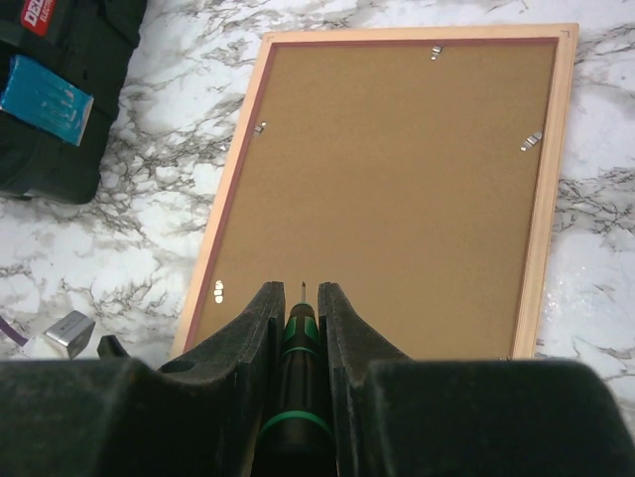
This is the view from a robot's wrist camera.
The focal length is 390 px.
A string stretched from point [344, 446] to point [36, 156] would measure 49.9 cm.
Point [525, 429] sits 3.0 cm from the camera.
By my estimate, point [36, 156] is 42.5 cm from the camera.
The actual distance between point [612, 127] and point [525, 429] is close to 41.6 cm.
